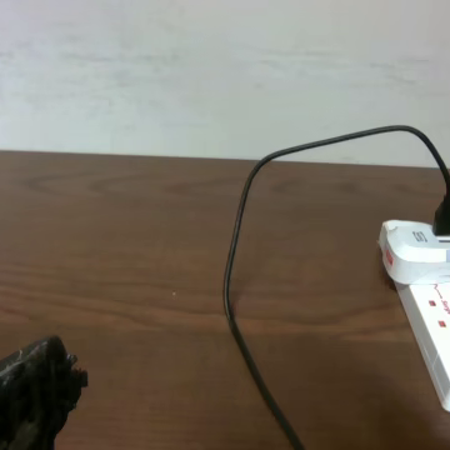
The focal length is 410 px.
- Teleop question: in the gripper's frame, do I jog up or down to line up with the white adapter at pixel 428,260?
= Down
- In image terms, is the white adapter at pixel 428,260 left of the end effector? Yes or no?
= No
